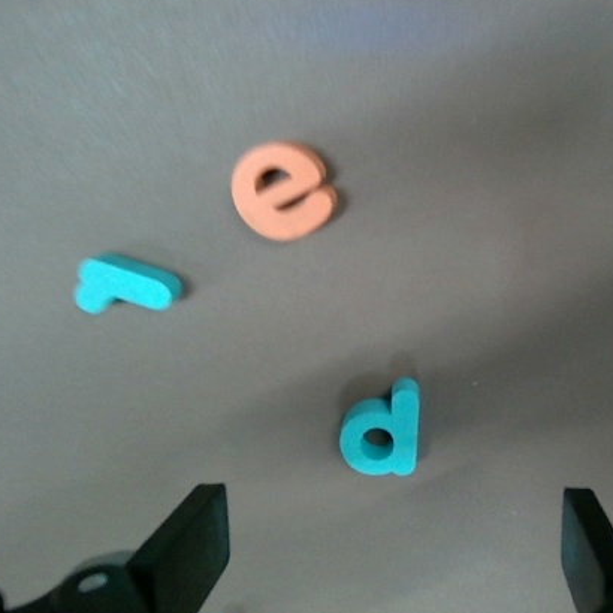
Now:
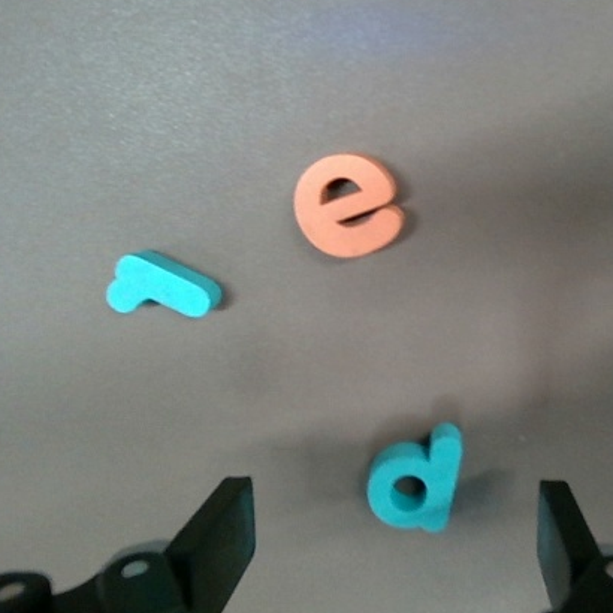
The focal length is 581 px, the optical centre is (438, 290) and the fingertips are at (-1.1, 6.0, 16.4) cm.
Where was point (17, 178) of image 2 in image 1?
out of view
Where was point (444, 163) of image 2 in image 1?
[366, 141]
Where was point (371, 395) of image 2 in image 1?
[331, 360]
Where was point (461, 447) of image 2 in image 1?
[419, 398]
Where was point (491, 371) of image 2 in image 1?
[440, 324]
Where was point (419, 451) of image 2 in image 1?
[382, 405]
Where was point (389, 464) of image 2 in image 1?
[356, 419]
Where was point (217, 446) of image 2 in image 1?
[199, 421]
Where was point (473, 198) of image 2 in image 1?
[397, 170]
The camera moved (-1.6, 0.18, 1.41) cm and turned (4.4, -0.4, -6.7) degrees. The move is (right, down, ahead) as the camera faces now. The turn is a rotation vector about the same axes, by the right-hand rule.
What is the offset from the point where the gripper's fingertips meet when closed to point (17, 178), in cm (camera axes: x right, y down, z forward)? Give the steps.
Match in image 1: out of view, so can't triangulate
Estimated depth ≈ 15.1 cm
Right of the camera ≈ -11.1 cm
Down from the camera ≈ -3.0 cm
From the fingertips = (right, down, depth) - fingertips = (-11.1, -3.0, 15.1) - (-1.1, 6.0, 16.4) = (-10.0, -9.0, -1.3) cm
Is that point where the fingertips would close? no
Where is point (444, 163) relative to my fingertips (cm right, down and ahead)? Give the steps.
Match in image 1: (366, 141)
Lens distortion: small
Corrected for the turn = (366, 141) rotated by (-4.4, 0.4, 6.7) degrees = (386, 181)
Shift in x = 386 - 444 = -58 px
Pixels from centre = 386 - 438 = -52 px
Depth = (focal length × move right - pixels from centre × move ahead) / shift = (581 × (-1.6) - (-52) × 1.41) / (-58) = (-929.6 - (-73.32)) / (-58) = -856.28 / (-58) = 14.8 cm
Right of the camera = (x - centre x) × depth / focal length = (444 - 438) × 14.8 / 581 = 0.2 cm
Down from the camera = (y - centre y) × depth / focal length = (163 - 290) × 14.8 / 581 = -3.2 cm
From the fingertips = (right, down, depth) - fingertips = (0.2, -3.2, 14.8) - (-1.1, 6.0, 16.4) = (1.3, -9.2, -1.6) cm
Is that point where the fingertips would close? no
